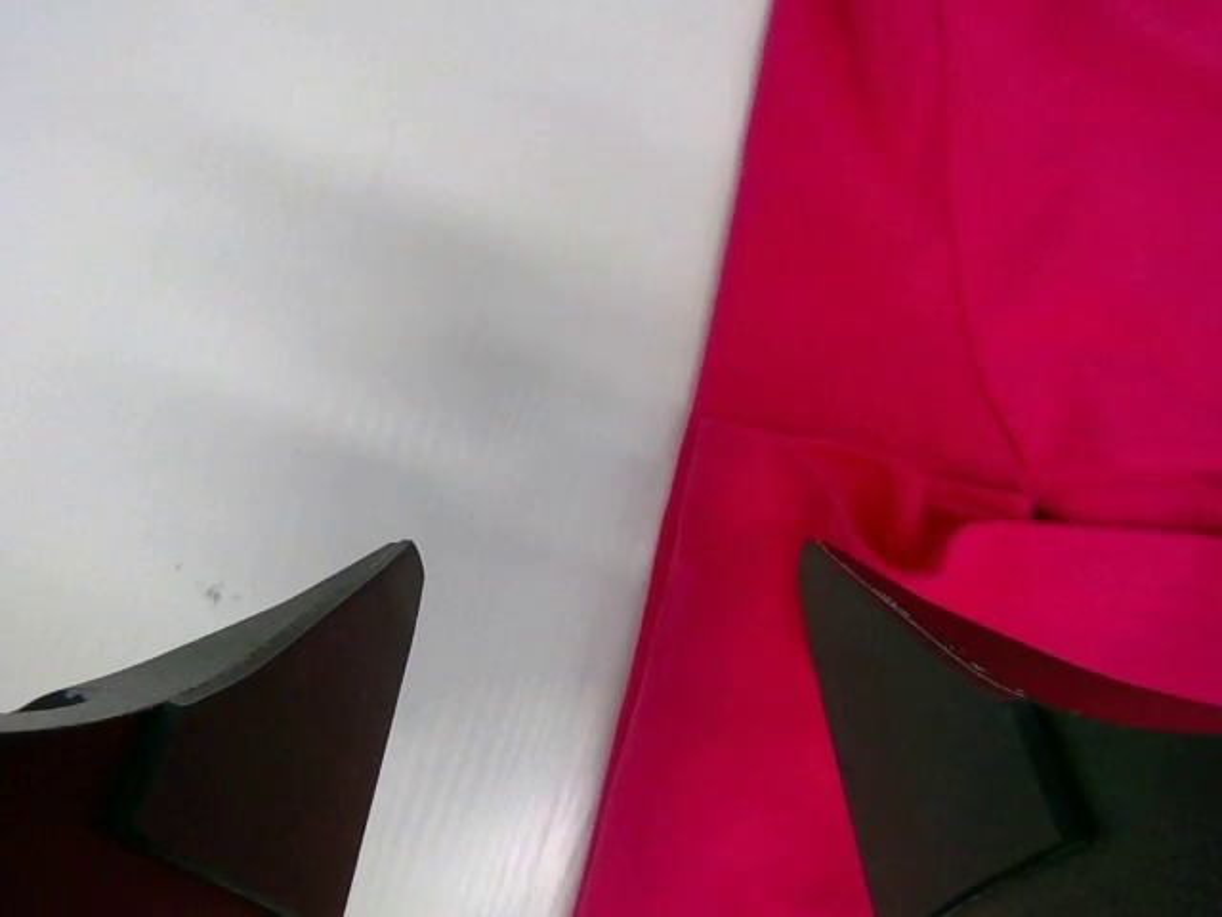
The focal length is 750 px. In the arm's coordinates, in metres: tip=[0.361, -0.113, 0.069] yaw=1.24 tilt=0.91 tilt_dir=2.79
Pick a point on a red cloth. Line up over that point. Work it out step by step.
Red cloth: pixel (961, 383)
Spot straight below the gripper: (583, 542)
Gap right in the image ≈ 0.103 m
Gap up in the image ≈ 0.043 m
Image right, in the arm's axes = (cos(yaw), sin(yaw)) = (cos(1.24), sin(1.24)) = (0.325, 0.946)
Image up, in the arm's axes = (-sin(yaw), cos(yaw)) = (-0.946, 0.325)
Move = gap right * image right + gap up * image up = 0.103 * (0.325, 0.946) + 0.043 * (-0.946, 0.325) = (-0.007, 0.111) m
Goal = tip + move = (0.361, -0.113) + (-0.007, 0.111) = (0.354, -0.002) m
Length of the move = sqrt((-0.007)^2 + 0.111^2) = 0.111 m
Lined up to begin with (within 0.02 m)? 0.111 >= 0.02, so no
